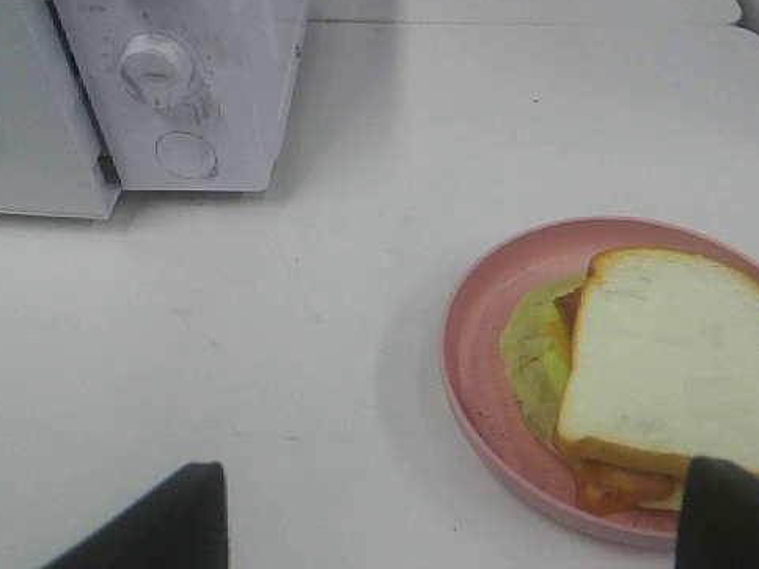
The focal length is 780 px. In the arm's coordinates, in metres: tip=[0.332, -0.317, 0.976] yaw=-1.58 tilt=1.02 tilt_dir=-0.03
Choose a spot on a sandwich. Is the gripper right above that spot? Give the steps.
Sandwich: pixel (670, 371)
Where the gripper would land: below the image
Error right in the image: about 0.116 m
Error up in the image: about 0.157 m
Image right, in the arm's axes = (cos(yaw), sin(yaw)) = (cos(-1.58), sin(-1.58)) = (-0.009, -1.000)
Image up, in the arm's axes = (-sin(yaw), cos(yaw)) = (1.000, -0.009)
Move = error right * image right + error up * image up = 0.116 * (-0.009, -1.000) + 0.157 * (1.000, -0.009) = (0.156, -0.117) m
New position = tip + move = (0.332, -0.317) + (0.156, -0.117) = (0.488, -0.434) m
Length of the move = sqrt(0.156^2 + (-0.117)^2) = 0.195 m
Lined up (within 0.02 m)? 0.195 >= 0.02, so no
